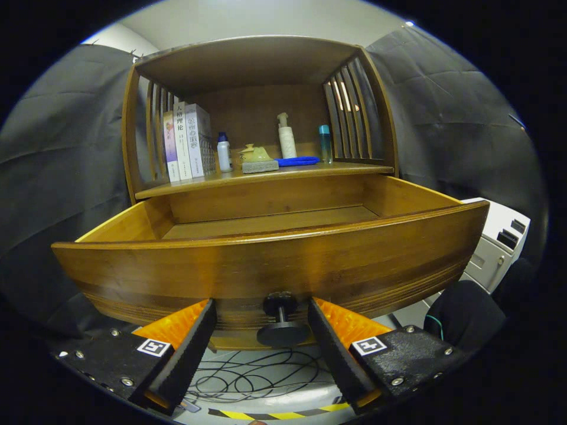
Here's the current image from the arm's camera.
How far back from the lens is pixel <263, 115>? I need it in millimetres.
About 600 mm.
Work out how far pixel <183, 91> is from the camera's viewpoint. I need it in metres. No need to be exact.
About 0.48 m.
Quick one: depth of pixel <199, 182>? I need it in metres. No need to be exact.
About 0.33 m.
